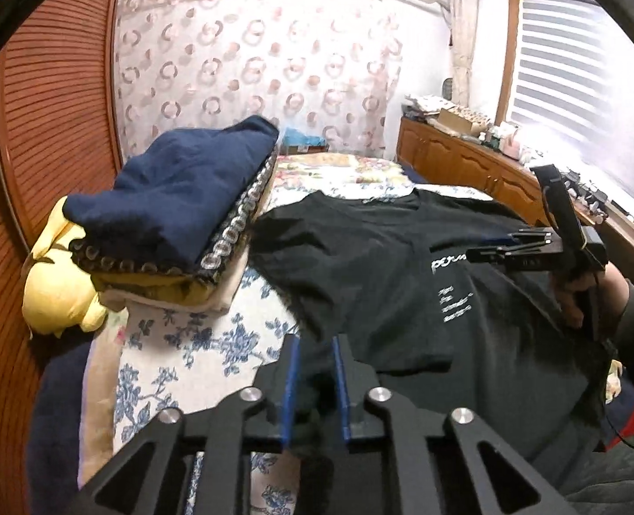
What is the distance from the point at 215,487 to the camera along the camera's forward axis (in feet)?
0.12

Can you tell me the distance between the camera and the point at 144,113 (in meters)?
1.52

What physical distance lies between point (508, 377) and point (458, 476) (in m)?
0.19

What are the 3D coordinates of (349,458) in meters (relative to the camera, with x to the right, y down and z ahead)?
(0.020, 0.123, 0.132)

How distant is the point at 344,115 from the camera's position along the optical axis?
1991 mm

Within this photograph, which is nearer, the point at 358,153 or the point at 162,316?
the point at 162,316

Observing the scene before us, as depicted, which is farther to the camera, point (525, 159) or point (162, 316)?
point (525, 159)

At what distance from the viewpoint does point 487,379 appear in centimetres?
17.1

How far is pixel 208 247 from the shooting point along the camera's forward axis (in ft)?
0.68

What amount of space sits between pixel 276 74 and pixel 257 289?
6.641ft

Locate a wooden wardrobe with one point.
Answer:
[48,134]

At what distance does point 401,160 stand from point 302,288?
7.698 ft

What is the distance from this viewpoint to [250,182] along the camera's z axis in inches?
11.88

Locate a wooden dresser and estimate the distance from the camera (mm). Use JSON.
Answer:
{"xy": [464, 160], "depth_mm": 1540}

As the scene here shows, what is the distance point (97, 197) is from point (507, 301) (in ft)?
1.50

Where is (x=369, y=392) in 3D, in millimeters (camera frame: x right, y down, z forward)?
(16, 40, 73)

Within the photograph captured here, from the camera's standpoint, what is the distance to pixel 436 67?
1.84 m

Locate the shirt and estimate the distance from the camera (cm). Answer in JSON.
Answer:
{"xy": [364, 261], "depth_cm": 27.4}

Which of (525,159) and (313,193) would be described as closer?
(313,193)

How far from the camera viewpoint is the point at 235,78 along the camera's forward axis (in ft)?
5.27
